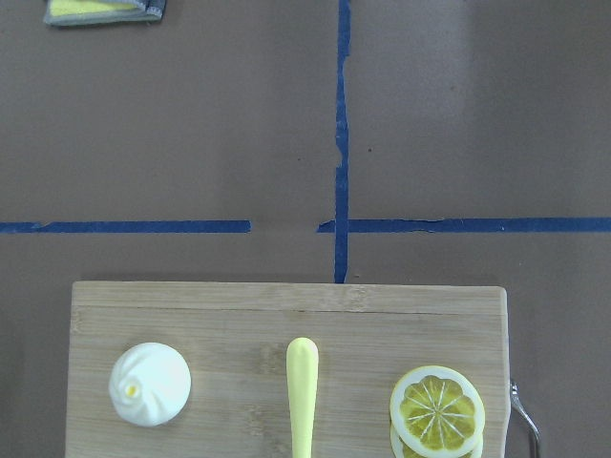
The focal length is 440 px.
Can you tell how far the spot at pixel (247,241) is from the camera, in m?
Around 0.348 m
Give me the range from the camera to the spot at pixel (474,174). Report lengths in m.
Around 0.316 m
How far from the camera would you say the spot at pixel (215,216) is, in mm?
Around 356 mm
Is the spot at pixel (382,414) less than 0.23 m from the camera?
No
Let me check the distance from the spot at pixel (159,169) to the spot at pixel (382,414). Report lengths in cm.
Around 25.7 cm
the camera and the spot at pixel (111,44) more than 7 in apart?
Yes
